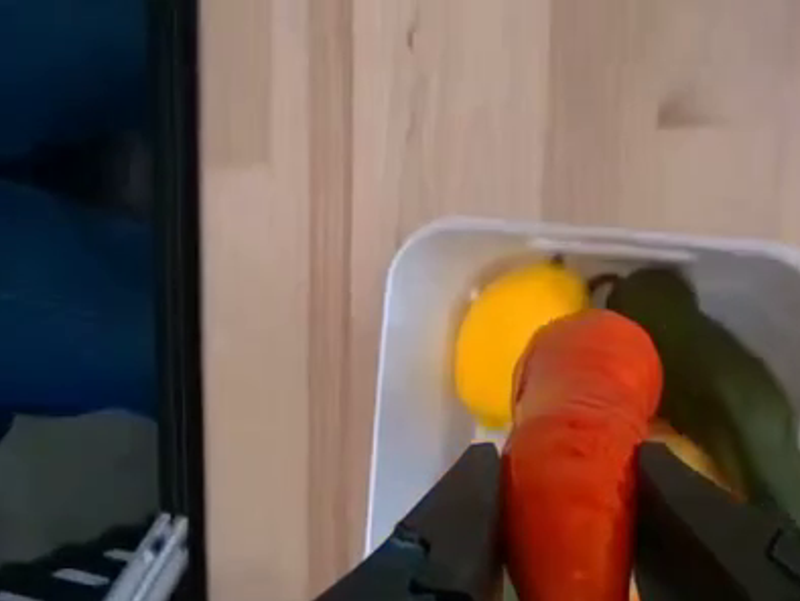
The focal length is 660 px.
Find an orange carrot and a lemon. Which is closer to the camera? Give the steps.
Orange carrot: at (587, 378), depth ≈ 11.3 cm
Lemon: at (532, 295), depth ≈ 23.5 cm
Comparison: 11.3 < 23.5
Answer: orange carrot
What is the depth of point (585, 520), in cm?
8.6
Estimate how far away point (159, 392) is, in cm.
36.4
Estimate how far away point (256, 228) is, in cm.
33.5
